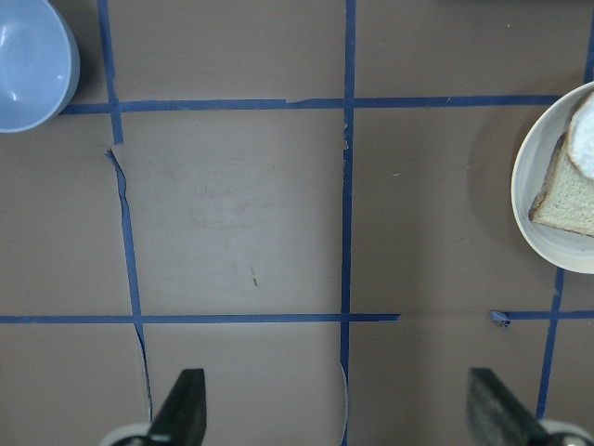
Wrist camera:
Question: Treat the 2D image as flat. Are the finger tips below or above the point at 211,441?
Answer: above

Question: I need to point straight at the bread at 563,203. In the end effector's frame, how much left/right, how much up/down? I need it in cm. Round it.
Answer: right by 26, up by 5

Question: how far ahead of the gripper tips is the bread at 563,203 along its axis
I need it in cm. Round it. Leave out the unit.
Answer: 29

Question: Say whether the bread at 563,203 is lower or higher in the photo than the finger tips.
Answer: higher

